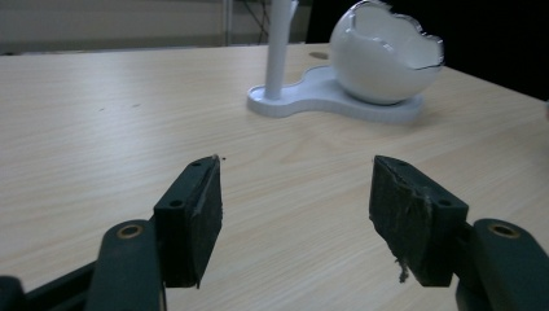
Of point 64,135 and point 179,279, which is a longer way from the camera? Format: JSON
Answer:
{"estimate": "point 64,135"}
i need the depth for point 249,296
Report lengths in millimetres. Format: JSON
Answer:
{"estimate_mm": 150}
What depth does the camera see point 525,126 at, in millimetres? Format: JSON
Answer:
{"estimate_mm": 386}
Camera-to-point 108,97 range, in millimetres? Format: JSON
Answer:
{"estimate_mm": 315}
